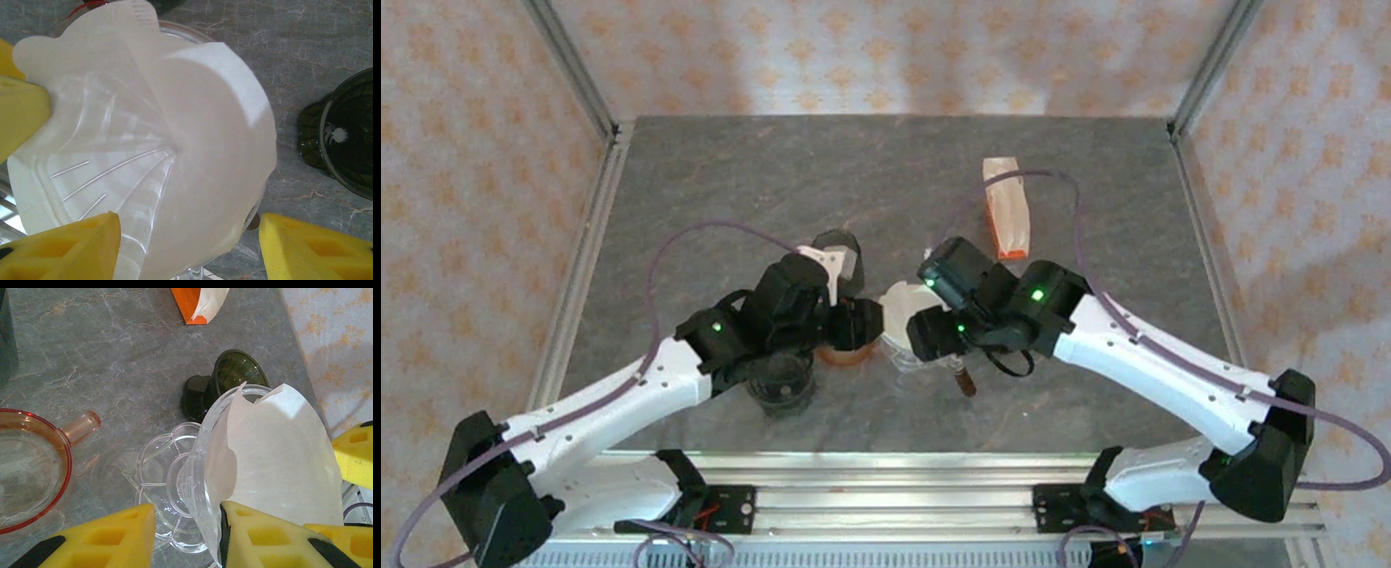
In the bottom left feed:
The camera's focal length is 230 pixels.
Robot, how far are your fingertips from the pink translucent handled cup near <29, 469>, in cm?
18.9 centimeters
